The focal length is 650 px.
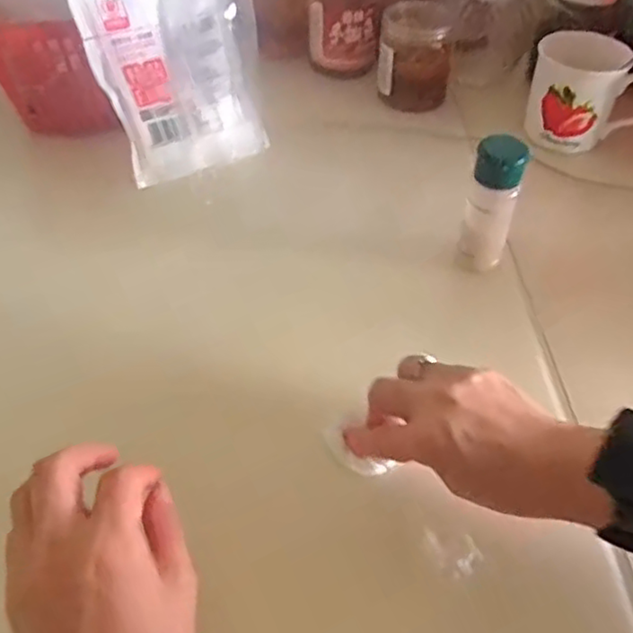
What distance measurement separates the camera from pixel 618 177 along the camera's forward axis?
633mm

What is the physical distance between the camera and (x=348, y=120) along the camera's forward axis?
64.7cm

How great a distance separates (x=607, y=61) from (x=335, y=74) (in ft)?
0.940

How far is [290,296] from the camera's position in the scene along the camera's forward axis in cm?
56.7

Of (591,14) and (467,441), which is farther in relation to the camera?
(591,14)

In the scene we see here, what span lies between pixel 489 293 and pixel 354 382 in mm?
139

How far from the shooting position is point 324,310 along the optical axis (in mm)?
565

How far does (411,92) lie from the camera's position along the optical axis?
0.672 metres

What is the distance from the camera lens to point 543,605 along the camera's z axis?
32.8 cm

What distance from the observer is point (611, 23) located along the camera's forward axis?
659mm

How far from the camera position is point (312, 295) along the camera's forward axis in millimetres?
566

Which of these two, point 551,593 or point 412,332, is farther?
point 412,332

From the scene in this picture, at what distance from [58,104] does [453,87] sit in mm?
415

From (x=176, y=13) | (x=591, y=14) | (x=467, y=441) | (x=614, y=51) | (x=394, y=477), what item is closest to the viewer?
(x=467, y=441)

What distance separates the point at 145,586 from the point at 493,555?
0.186 metres

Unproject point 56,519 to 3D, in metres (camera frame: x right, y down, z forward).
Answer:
(-0.108, 0.085, 0.270)

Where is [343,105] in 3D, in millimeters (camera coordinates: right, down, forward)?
(28, -215, 669)

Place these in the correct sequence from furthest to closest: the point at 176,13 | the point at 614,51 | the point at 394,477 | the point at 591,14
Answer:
the point at 591,14
the point at 614,51
the point at 176,13
the point at 394,477

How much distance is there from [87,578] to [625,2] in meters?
0.715

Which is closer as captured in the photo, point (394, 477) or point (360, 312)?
point (394, 477)

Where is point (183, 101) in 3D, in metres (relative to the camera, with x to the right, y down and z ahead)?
(-0.113, -0.183, 0.567)

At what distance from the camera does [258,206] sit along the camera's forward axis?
0.573 metres

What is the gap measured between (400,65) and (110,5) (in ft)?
0.907
